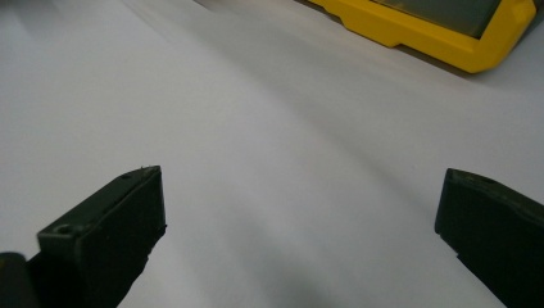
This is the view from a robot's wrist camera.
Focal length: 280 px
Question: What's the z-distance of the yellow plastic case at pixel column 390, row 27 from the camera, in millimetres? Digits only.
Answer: 229

